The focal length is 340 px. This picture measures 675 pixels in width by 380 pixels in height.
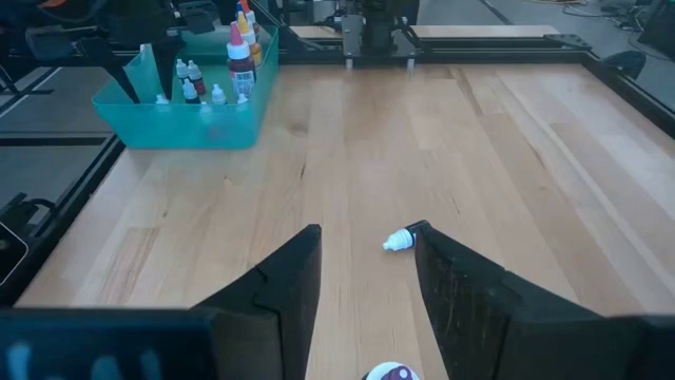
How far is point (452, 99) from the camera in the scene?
20.53 inches

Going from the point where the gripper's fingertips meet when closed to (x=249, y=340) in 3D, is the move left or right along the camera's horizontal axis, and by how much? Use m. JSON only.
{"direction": "left", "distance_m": 0.023}

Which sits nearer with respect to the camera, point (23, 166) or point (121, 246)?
point (121, 246)

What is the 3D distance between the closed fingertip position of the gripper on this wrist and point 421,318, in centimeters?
19.3

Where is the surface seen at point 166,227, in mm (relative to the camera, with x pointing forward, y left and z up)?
(339, 169, -39)

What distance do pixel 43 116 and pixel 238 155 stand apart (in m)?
2.268

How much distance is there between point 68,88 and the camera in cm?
224.5

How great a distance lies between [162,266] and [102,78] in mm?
2644

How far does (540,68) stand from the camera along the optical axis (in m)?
0.605

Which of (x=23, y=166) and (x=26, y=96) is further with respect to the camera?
(x=26, y=96)

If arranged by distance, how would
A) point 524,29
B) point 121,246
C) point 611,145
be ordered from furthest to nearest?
point 524,29 > point 611,145 > point 121,246

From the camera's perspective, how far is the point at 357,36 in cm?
62.3

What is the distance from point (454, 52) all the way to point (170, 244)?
54.7cm

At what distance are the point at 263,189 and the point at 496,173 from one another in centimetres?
26.8

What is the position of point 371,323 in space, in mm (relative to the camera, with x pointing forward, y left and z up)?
(269, -28, -106)

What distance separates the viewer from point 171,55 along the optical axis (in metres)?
0.415

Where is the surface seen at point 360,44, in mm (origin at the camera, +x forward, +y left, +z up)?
(602, -43, 252)

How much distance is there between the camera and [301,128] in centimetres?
46.6

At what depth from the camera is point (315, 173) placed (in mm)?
397

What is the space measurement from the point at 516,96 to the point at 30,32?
23.88 inches

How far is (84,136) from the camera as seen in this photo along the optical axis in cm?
183.8

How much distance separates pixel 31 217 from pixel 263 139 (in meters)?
0.247

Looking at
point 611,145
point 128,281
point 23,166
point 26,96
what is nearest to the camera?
point 128,281

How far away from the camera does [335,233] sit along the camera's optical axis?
1.096ft

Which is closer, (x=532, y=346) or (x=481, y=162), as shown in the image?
(x=532, y=346)

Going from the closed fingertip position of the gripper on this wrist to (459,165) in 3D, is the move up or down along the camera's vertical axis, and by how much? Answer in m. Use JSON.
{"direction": "up", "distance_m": 0.046}

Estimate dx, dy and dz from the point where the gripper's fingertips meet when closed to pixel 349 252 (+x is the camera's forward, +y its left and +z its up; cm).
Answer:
(20.9, -0.2, -4.1)
